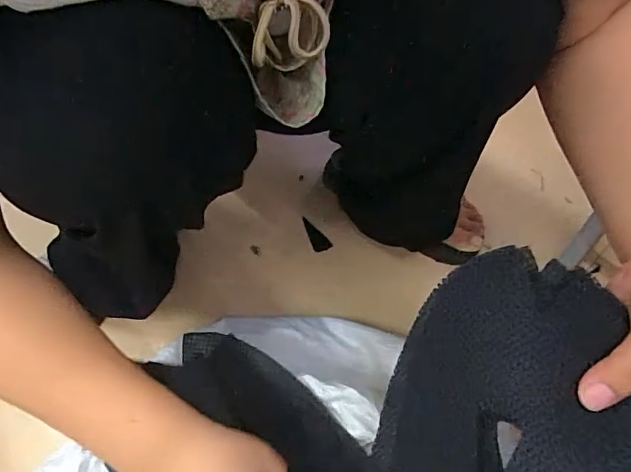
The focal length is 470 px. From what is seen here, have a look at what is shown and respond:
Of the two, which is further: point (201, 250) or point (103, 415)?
point (201, 250)

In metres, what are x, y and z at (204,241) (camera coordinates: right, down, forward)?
(-0.143, 0.007, 0.606)

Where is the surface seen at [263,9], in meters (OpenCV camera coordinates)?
(-0.030, -0.130, 0.268)

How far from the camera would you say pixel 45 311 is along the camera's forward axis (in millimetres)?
294

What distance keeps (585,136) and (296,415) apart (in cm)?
32.7

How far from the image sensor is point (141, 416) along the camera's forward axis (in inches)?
11.90

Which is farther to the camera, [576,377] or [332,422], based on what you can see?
[332,422]

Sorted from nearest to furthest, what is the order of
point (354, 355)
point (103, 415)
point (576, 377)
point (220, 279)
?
point (576, 377), point (103, 415), point (354, 355), point (220, 279)

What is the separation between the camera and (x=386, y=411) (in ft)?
1.108

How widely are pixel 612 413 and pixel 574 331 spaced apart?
0.045 metres

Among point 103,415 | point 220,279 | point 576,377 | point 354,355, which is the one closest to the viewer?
point 576,377

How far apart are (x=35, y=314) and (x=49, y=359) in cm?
2.9

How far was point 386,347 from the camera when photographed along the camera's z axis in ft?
1.580

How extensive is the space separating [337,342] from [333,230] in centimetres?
18.3

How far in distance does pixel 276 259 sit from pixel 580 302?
0.411 m

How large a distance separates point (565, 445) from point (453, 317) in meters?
0.090

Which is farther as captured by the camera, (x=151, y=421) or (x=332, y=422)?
(x=332, y=422)

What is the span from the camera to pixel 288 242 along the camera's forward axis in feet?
2.107

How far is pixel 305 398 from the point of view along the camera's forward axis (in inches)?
16.76

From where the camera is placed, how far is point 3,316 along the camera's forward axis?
0.898ft

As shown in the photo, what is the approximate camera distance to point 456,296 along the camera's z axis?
0.298m

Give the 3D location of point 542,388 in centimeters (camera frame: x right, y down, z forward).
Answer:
(12.6, 8.5, 25.9)

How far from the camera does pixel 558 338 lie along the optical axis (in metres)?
0.265
